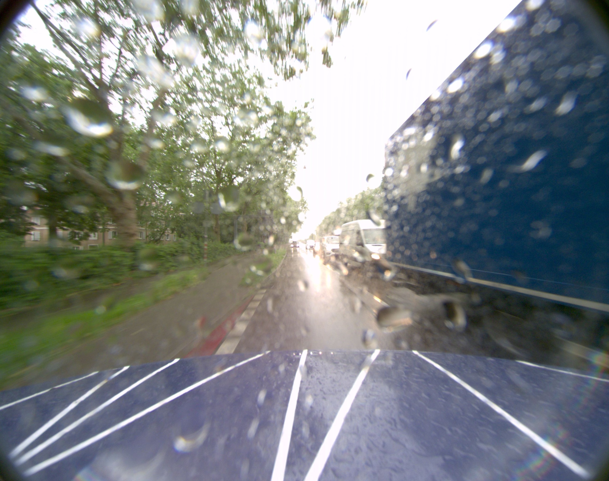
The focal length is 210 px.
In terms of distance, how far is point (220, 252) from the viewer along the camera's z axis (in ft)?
59.5

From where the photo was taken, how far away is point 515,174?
217 centimetres

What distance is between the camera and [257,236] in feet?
112

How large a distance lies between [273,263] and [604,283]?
12.5 meters

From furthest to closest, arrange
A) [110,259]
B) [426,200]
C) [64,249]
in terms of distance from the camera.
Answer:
[110,259] → [64,249] → [426,200]

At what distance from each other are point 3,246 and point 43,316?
1753 mm

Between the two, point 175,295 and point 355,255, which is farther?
point 355,255

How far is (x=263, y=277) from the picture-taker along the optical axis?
907cm

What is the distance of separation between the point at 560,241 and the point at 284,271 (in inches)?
438

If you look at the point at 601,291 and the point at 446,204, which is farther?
the point at 446,204

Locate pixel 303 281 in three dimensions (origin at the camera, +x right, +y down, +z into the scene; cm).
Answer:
(-8, 160, 894)

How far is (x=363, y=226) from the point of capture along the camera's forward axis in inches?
390

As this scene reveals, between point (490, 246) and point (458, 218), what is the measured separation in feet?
1.97

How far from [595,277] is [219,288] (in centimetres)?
813

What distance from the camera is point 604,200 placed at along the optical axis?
1.57 meters

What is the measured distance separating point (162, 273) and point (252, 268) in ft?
13.1

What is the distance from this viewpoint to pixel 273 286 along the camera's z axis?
27.2 feet

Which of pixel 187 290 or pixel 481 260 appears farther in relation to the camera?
pixel 187 290

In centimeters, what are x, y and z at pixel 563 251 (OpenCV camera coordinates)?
(219, 7, 182)

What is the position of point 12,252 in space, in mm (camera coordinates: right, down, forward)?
(-7231, 234, 5271)

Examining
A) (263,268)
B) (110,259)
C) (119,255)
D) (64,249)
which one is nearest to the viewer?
(64,249)

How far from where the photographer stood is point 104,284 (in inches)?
281

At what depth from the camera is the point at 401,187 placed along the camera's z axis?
14.3 feet
